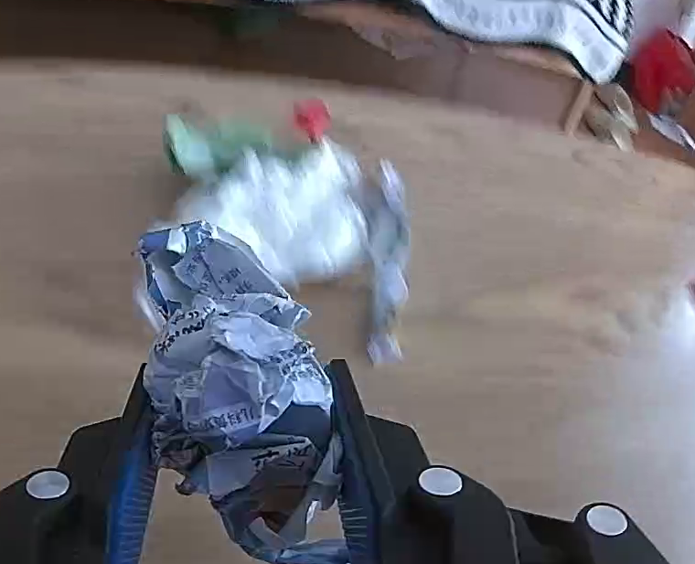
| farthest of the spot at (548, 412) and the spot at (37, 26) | the spot at (37, 26) |
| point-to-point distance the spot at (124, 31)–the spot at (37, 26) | 23.5 centimetres |
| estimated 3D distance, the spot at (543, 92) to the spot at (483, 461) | 185.7 centimetres |
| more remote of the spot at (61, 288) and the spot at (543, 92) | the spot at (543, 92) |
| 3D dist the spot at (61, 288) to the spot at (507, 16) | 108.3 centimetres |
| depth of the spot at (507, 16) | 103.6 centimetres |
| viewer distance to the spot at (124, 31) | 125.1 centimetres |
